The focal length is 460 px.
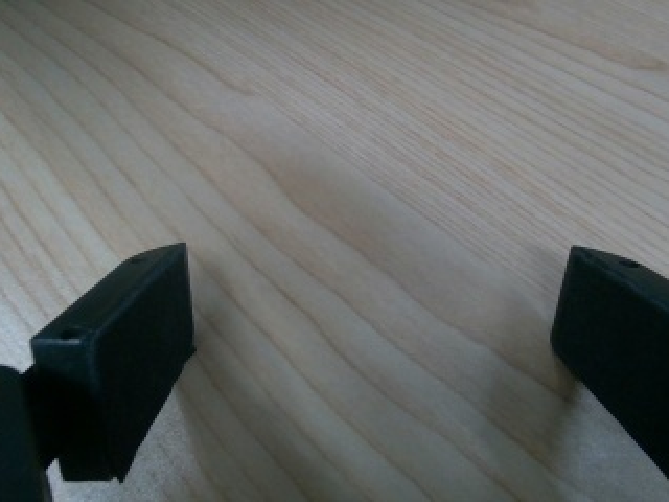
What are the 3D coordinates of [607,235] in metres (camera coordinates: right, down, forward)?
(0.068, -0.004, 0.114)

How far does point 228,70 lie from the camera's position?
0.460 ft

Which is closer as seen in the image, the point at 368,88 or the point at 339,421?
the point at 339,421

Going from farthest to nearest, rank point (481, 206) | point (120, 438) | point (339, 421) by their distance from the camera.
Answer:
1. point (481, 206)
2. point (339, 421)
3. point (120, 438)

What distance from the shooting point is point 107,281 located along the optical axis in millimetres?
73

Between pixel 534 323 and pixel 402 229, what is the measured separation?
0.037m

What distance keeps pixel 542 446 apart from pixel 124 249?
103 millimetres

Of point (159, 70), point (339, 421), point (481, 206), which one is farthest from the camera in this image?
point (159, 70)

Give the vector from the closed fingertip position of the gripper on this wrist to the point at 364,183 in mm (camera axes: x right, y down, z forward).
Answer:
(1, -24, 8)

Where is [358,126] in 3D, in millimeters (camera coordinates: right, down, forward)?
(7, -35, 130)

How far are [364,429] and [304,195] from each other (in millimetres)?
59

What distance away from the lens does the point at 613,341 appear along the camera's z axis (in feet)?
0.245

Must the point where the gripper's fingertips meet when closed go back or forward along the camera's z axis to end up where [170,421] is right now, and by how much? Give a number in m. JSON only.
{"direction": "back", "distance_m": 0.020}

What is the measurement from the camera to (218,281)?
107 millimetres

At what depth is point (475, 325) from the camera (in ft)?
0.337

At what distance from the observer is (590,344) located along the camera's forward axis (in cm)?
8.0

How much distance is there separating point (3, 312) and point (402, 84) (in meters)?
0.122

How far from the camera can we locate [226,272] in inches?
4.27

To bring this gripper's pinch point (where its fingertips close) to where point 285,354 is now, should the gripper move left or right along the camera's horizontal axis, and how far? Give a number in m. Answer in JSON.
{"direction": "left", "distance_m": 0.018}

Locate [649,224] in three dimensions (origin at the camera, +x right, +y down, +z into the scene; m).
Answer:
(0.079, -0.007, 0.115)

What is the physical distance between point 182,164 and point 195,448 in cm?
7.3

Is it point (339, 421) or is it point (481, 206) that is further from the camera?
point (481, 206)

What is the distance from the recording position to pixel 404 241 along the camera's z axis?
11.3 centimetres

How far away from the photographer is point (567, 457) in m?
0.090

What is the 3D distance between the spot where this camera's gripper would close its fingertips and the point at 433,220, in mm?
23

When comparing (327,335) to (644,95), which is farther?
(644,95)

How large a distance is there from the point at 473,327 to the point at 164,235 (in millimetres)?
78
